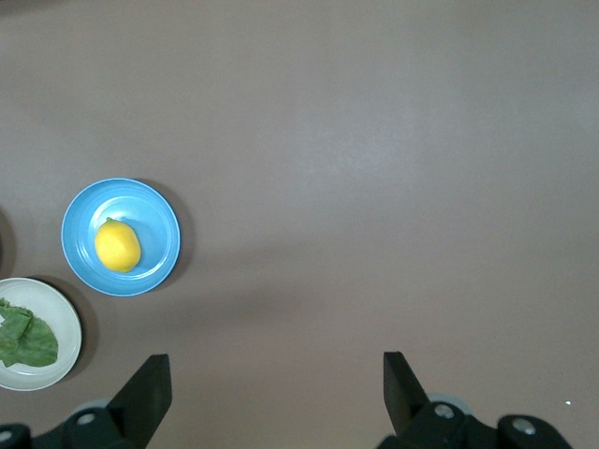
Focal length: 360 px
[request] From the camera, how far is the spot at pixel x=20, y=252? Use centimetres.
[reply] 62.5 cm from the camera.
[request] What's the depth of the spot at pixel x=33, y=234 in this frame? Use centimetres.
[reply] Approximately 62.2 cm.
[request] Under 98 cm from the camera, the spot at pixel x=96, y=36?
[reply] yes
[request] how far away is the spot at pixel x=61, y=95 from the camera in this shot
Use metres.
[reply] 0.603 m or so.
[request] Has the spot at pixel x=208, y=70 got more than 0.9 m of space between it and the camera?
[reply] no
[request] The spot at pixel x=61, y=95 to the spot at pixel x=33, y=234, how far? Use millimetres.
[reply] Looks like 242 mm.
